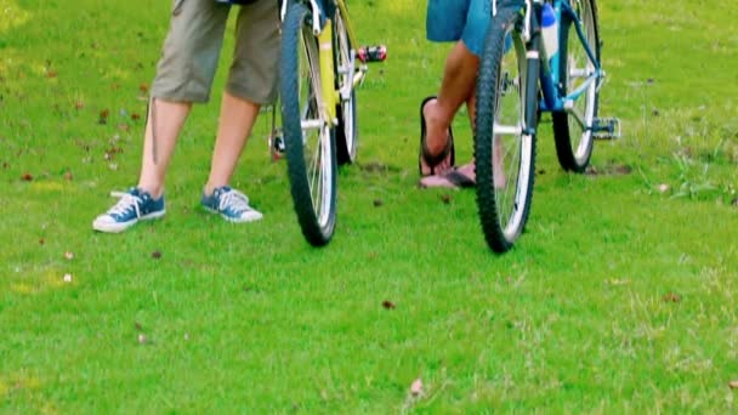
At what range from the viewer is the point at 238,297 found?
14.8 feet

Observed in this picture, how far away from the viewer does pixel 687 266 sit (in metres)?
4.75

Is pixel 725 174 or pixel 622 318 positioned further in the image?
pixel 725 174

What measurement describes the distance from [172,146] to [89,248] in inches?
26.8

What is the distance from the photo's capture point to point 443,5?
19.7 feet

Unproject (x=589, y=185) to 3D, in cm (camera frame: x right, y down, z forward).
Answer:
(103, -11, 622)

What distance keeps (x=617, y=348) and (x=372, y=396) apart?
2.55 ft

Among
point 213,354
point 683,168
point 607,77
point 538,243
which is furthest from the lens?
point 607,77

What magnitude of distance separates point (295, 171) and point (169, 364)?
111 cm

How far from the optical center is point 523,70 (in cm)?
521

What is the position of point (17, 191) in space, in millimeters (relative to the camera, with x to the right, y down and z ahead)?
(-1665, -78, 6273)

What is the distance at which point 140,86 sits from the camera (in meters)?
9.39

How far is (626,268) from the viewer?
15.6ft

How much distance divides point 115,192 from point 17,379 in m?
2.21

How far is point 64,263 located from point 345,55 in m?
1.96

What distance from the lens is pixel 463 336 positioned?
406 cm

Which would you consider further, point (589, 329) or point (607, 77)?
point (607, 77)

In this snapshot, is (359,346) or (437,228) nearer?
(359,346)

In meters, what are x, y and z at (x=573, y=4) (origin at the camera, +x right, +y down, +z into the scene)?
(1.01, -1.00, 6.51)

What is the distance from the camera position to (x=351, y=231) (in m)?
5.44

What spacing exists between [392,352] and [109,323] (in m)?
0.99

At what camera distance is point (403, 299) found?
4.43 meters

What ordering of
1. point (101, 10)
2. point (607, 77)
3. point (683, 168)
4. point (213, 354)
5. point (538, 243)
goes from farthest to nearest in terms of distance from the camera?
point (101, 10) > point (607, 77) > point (683, 168) > point (538, 243) > point (213, 354)
